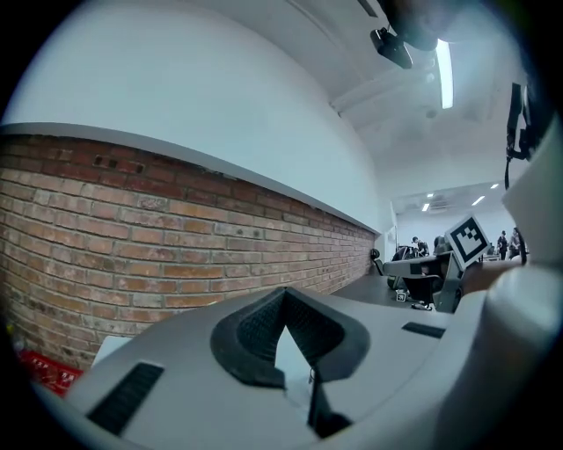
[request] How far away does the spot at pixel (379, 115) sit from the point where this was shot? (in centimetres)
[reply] 136
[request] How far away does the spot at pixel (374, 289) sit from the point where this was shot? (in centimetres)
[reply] 102
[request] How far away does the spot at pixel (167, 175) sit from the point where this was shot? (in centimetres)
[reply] 39
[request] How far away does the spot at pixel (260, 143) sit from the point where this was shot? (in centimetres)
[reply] 52
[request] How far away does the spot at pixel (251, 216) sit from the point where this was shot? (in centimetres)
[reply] 62
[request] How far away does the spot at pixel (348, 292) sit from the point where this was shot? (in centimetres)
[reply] 103
